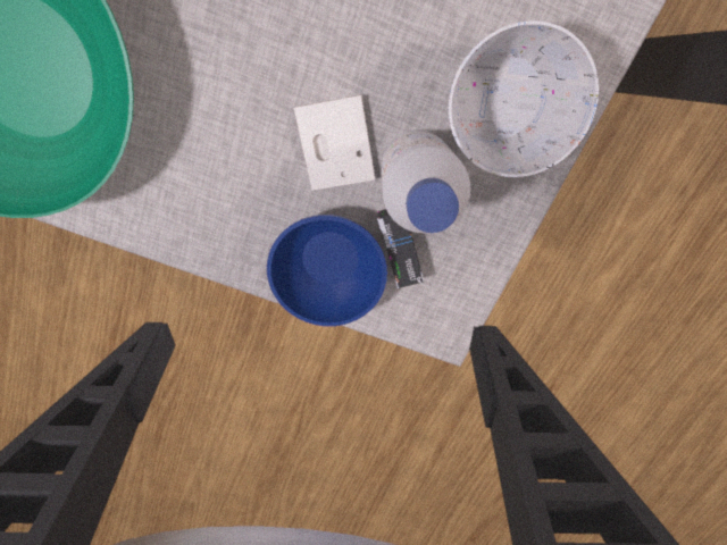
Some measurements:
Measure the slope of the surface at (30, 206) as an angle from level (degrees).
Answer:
59
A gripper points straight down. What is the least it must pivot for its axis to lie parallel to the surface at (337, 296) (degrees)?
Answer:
43
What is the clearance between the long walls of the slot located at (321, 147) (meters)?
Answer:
0.012
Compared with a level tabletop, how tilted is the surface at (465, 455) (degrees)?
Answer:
0
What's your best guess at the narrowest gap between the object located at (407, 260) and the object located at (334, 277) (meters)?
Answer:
0.006
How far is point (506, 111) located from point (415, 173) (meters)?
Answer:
0.130
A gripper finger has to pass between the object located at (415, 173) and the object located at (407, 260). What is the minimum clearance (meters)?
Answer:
0.005
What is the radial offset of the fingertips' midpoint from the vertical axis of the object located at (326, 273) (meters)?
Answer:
0.096
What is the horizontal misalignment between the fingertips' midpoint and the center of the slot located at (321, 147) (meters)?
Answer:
0.031
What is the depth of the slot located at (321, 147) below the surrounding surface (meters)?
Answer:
0.007
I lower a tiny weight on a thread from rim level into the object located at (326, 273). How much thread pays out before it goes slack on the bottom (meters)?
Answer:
0.034
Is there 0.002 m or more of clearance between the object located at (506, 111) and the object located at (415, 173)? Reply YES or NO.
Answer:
YES.
